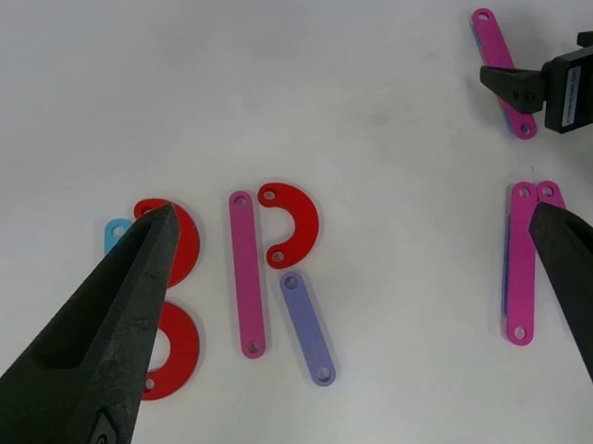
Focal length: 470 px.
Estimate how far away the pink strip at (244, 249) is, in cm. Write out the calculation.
Real size ≈ 13.1 cm
Opposite edges: (240, 190), (254, 358)
Apparent size = √((254 − 240)² + (358 − 190)²) = 169 px
Depth = focal length × real size / apparent size = 470 × 13.1 / 169 = 36.4 cm
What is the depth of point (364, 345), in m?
0.350
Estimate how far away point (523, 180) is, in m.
0.392
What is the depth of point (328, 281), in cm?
36.2
